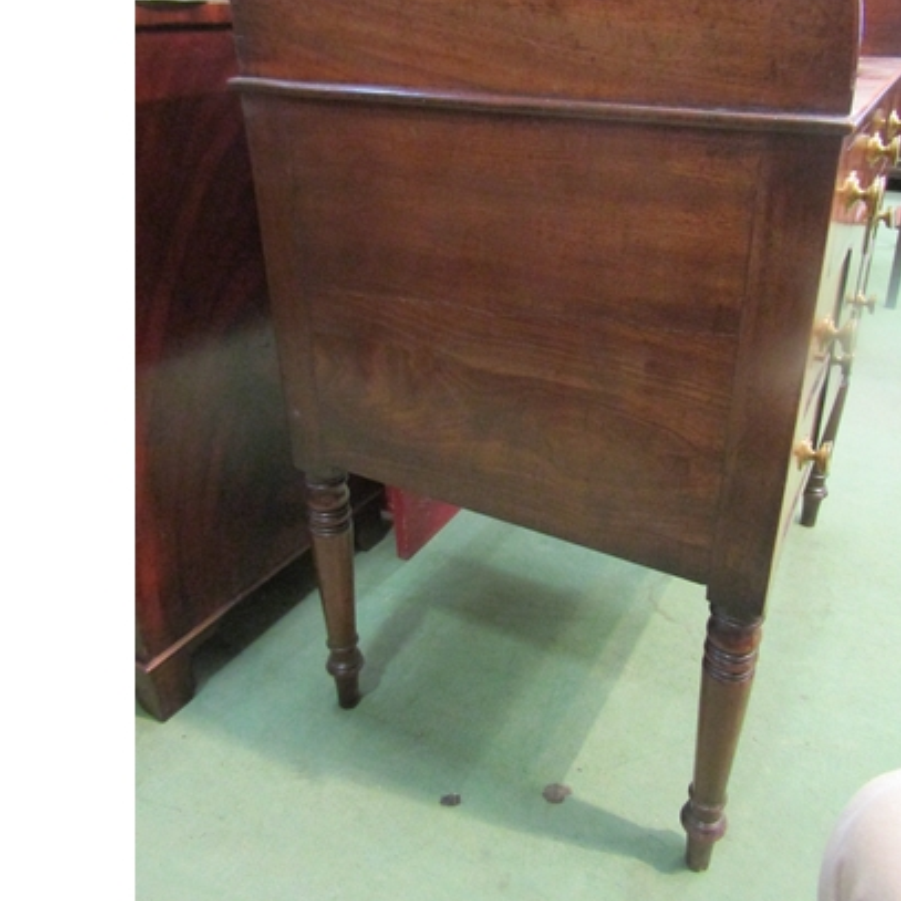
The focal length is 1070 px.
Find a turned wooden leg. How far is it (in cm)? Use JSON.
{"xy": [718, 729], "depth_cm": 130.5}
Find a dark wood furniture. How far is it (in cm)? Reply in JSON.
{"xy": [561, 209], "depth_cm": 115.1}
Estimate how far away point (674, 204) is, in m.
1.10
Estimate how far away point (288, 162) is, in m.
1.28
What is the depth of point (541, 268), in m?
1.18
